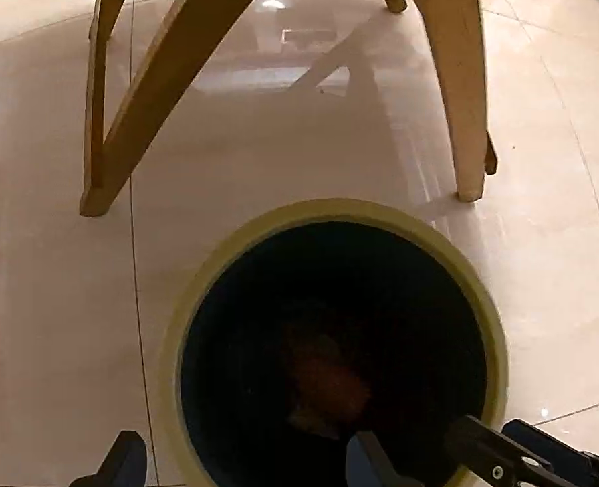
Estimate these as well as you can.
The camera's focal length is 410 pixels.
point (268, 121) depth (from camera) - 55.3 centimeters
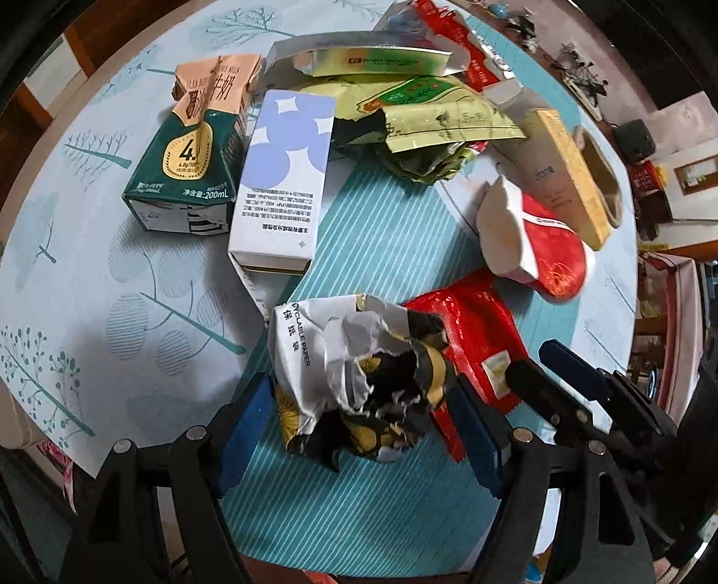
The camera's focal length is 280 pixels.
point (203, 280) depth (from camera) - 12.6 centimeters
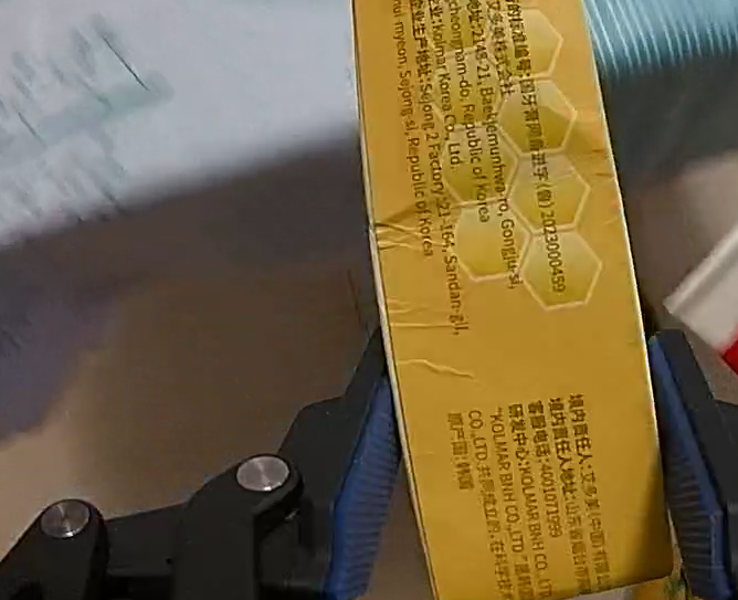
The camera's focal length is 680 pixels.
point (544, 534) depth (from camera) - 9.2 centimeters
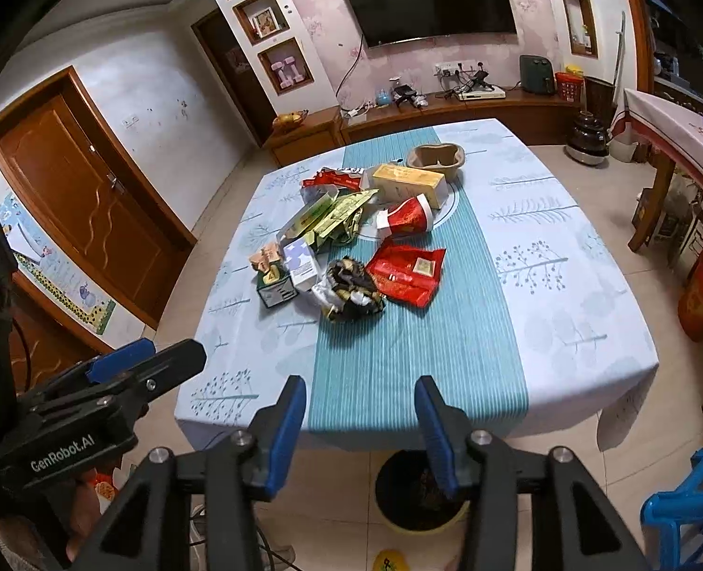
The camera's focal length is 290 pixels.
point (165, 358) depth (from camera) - 11.0 centimeters
